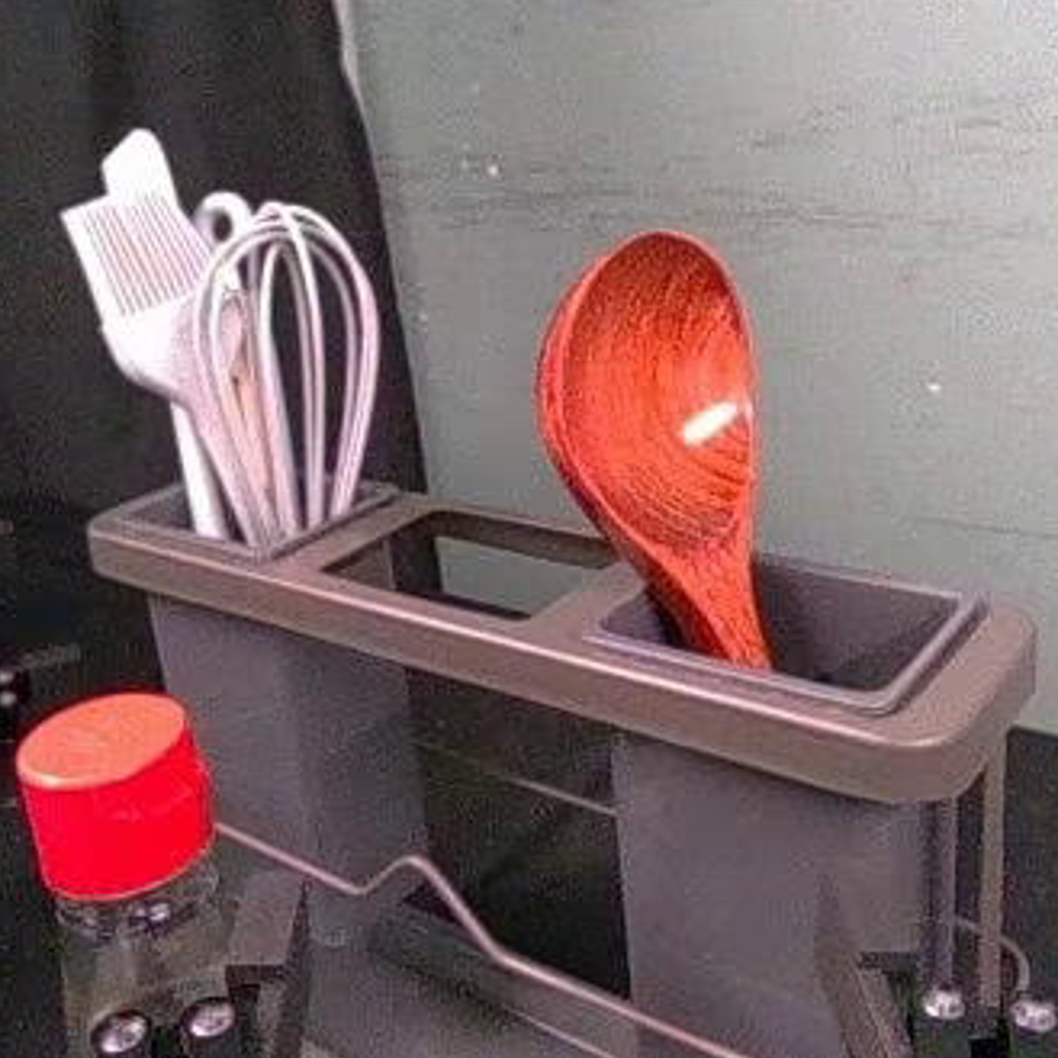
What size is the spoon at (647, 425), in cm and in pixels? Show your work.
Physical size ≈ 7.6 cm
Endpoints: (637, 236), (657, 606)
Size in pixels = sqrt((657 - 637)^2 + (606 - 236)^2) = 371 px
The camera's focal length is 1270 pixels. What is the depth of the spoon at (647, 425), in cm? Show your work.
Depth = focal length * physical size / size in pixels = 1270 * 7.6 / 371 = 26.0 cm
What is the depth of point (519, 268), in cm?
94.2
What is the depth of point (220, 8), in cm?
90.4
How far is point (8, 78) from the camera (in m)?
0.847
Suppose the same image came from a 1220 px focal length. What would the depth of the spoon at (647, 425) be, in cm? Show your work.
Depth = focal length * physical size / size in pixels = 1220 * 7.6 / 371 = 25.0 cm
